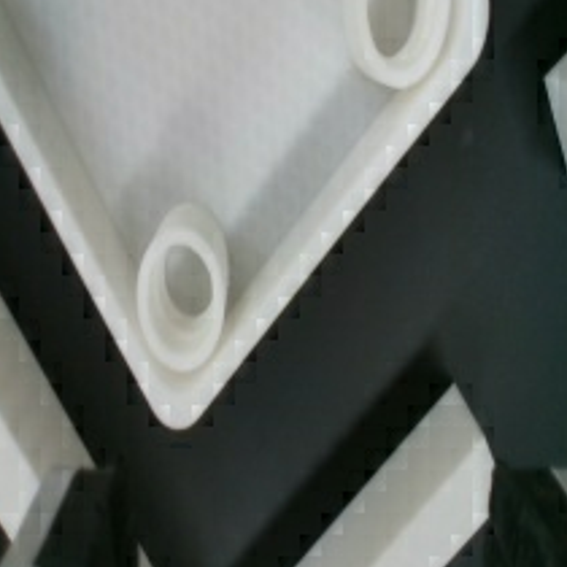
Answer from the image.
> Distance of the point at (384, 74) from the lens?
The point at (384, 74) sits about 15.2 cm away.
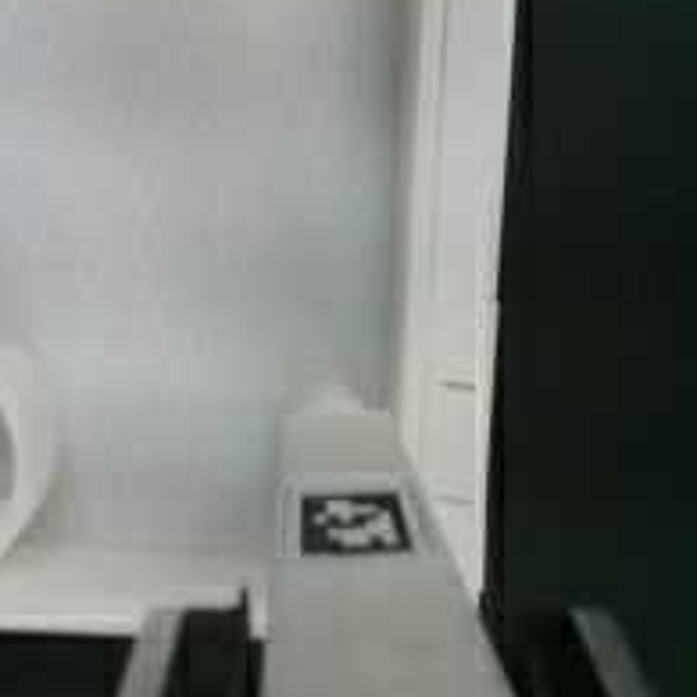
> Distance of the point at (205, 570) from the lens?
The point at (205, 570) sits about 17.9 cm away.
